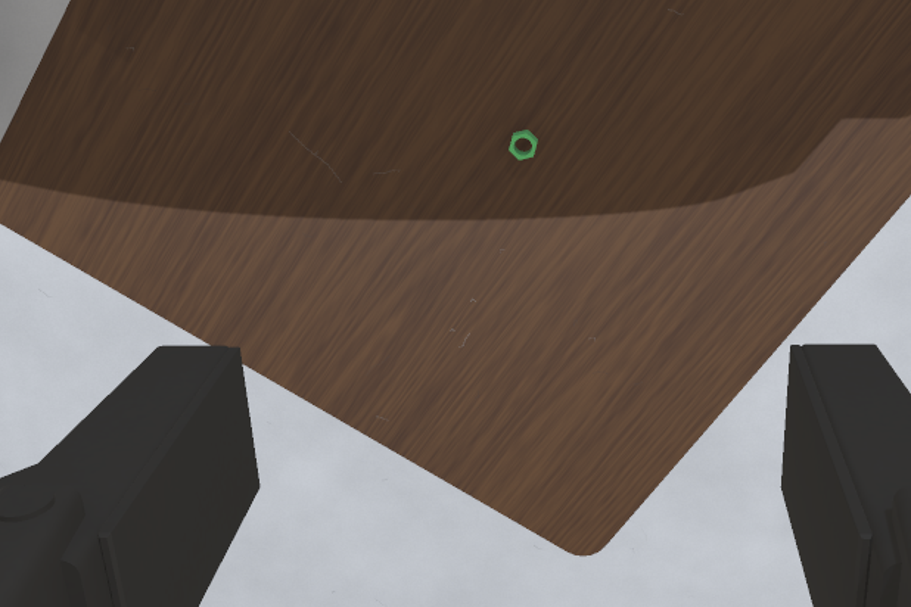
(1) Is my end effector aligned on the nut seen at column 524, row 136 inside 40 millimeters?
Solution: no
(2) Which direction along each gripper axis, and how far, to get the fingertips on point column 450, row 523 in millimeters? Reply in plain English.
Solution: Shift 56 millimeters to the left, 228 millimeters down and 296 millimeters forward.
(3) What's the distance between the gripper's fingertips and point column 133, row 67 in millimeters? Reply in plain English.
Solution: The fingertips are 337 millimeters from point column 133, row 67.
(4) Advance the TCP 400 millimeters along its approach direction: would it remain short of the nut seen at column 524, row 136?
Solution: no
